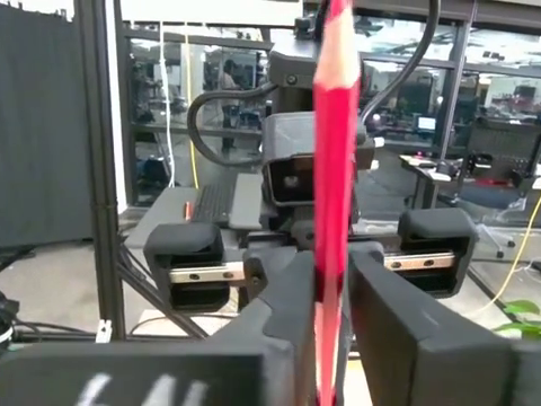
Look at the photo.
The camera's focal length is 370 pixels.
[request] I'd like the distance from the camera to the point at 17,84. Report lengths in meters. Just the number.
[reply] 2.69
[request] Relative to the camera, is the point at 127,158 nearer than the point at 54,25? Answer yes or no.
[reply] no
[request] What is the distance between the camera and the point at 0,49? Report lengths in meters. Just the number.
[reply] 2.61
